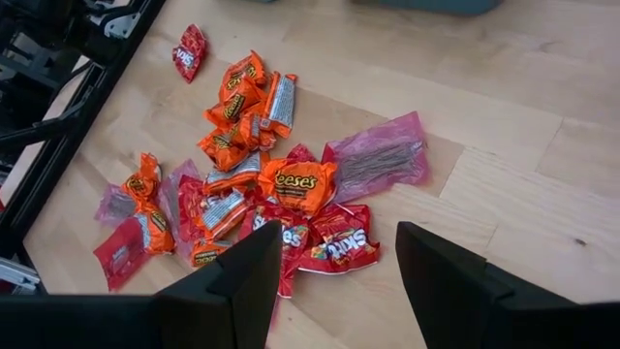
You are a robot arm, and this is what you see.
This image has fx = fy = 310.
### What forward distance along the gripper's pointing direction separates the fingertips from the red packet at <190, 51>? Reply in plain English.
The forward distance from the fingertips along the approach axis to the red packet at <190, 51> is 38.3 cm.

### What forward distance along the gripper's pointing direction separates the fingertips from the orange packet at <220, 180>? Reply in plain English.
The forward distance from the fingertips along the approach axis to the orange packet at <220, 180> is 21.4 cm.

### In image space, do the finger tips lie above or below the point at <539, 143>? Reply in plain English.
The finger tips appear below the point at <539, 143> in the shot.

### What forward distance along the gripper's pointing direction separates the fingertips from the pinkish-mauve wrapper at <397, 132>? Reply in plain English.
The forward distance from the fingertips along the approach axis to the pinkish-mauve wrapper at <397, 132> is 17.9 cm.

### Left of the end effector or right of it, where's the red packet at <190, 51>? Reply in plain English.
To bring the tool in line with the red packet at <190, 51>, nudge it left.

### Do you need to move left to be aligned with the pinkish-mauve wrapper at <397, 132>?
no

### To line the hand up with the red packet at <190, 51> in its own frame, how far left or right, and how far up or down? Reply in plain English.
The alignment correction needed for the red packet at <190, 51> in the end effector's frame is 18.5 cm to the left and 6.6 cm up.

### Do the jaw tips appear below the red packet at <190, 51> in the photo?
Yes.

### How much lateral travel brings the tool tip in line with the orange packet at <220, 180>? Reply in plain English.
The lateral move that lines the hand up with the orange packet at <220, 180> is 10.9 cm to the left.

